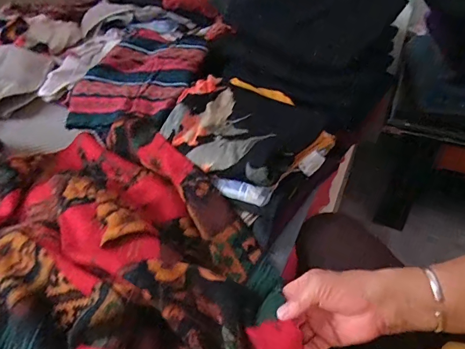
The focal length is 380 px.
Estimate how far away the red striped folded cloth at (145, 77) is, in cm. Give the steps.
Endpoints: (66, 127), (205, 40)
Physical span ~ 32.1 cm
Apparent span = sqrt((205 - 66)**2 + (127 - 40)**2) = 164 px
Distance = focal length * physical span / apparent span = 380 * 32.1 / 164 = 74.4 cm
